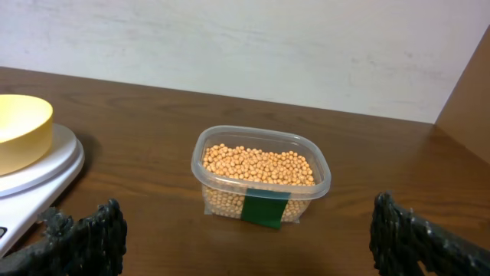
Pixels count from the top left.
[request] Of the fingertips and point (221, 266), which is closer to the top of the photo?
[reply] The fingertips are nearer the top of the photo than point (221, 266).
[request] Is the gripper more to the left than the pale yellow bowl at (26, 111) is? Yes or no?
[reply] no
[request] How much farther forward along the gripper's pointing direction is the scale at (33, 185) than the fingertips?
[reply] It's 14.1 centimeters.
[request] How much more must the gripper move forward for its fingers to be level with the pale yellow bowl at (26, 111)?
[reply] Roughly 21.7 centimeters.
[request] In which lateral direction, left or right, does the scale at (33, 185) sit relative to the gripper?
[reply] I'd say left.
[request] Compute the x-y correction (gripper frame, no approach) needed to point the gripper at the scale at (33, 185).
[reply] The in-plane displacement from the gripper axis to the scale at (33, 185) amounts to 22.1 centimeters left and 8.3 centimeters down.
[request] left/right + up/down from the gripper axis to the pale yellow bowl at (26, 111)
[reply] Move the gripper 26.9 centimeters left and 2.7 centimeters down.
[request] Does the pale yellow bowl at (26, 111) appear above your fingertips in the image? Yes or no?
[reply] Yes.
